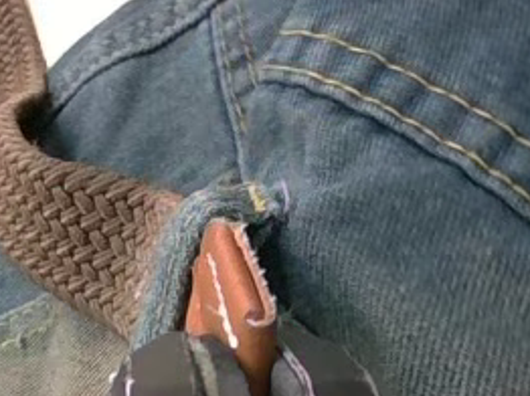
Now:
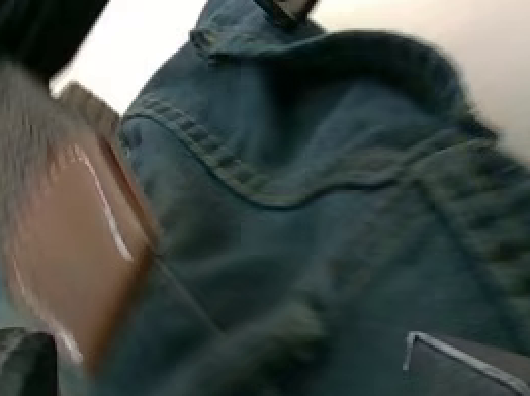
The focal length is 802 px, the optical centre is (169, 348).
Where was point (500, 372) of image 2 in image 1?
on the gripper
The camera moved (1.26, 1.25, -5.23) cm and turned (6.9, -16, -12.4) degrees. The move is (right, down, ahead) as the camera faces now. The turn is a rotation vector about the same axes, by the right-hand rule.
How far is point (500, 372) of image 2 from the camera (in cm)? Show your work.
In image 1: it moves with the camera, so can't triangulate
Estimated depth ≈ 7.8 cm
